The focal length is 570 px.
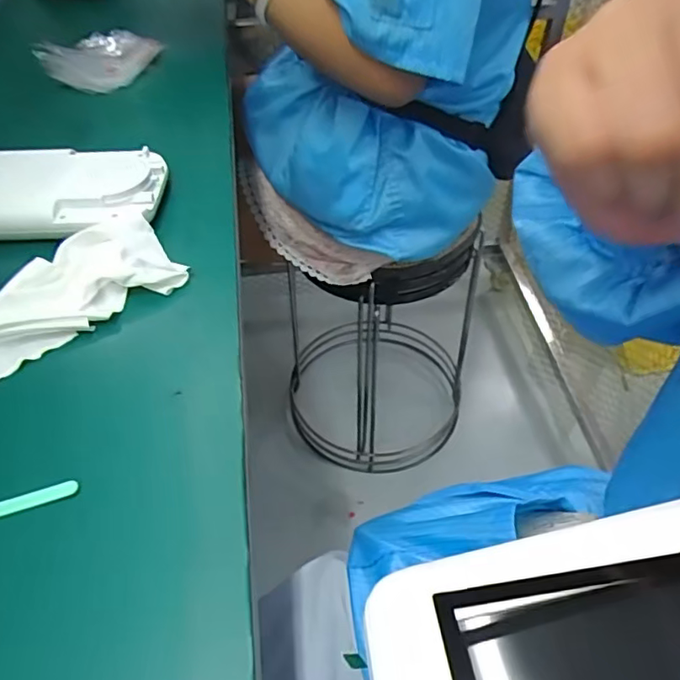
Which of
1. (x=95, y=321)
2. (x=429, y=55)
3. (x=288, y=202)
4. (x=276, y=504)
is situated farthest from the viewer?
(x=276, y=504)

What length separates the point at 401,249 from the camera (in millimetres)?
719

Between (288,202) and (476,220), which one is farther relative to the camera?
(476,220)

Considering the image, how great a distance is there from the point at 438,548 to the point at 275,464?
2.604ft

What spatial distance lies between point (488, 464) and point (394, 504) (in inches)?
8.78

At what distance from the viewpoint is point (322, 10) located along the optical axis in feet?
1.572

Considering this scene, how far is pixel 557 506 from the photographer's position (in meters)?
0.394

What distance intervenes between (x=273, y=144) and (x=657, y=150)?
0.632 metres

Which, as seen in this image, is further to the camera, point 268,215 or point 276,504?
point 276,504

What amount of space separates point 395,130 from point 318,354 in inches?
28.86

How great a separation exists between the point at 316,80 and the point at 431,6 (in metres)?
0.243

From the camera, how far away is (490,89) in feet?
2.150

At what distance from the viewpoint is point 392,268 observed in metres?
0.789

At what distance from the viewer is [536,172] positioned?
0.244 metres

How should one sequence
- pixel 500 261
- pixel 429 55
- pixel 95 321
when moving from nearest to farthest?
pixel 95 321 → pixel 429 55 → pixel 500 261

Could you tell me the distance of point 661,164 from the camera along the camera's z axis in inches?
5.55

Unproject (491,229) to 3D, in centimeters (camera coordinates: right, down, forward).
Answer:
(38.5, -28.1, 145.2)

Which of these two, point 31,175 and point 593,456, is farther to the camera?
point 593,456

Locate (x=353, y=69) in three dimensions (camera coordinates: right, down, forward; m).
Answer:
(0.013, -0.246, 0.519)

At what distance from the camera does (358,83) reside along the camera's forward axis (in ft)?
1.786

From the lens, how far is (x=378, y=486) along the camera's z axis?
1137 millimetres

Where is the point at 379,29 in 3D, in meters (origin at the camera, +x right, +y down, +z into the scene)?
(0.033, -0.262, 0.484)

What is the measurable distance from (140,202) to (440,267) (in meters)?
0.514
